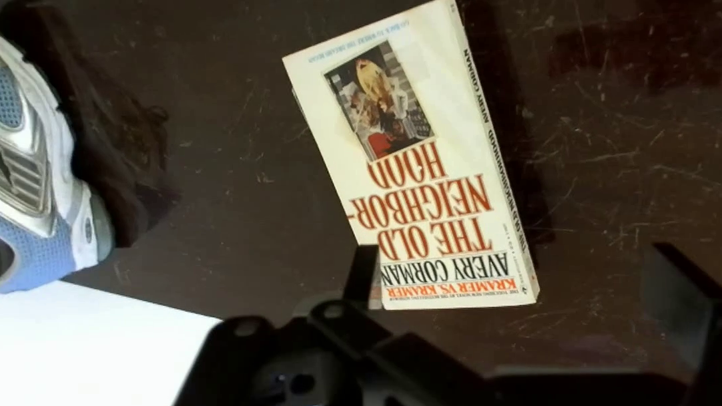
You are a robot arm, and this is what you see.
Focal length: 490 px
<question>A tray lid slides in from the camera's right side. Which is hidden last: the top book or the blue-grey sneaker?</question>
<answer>the blue-grey sneaker</answer>
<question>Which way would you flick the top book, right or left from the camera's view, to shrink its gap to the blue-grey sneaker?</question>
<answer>left</answer>
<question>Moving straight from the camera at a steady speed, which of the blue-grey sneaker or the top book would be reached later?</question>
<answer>the blue-grey sneaker</answer>
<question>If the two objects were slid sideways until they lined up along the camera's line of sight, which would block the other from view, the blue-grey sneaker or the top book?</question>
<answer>the top book</answer>
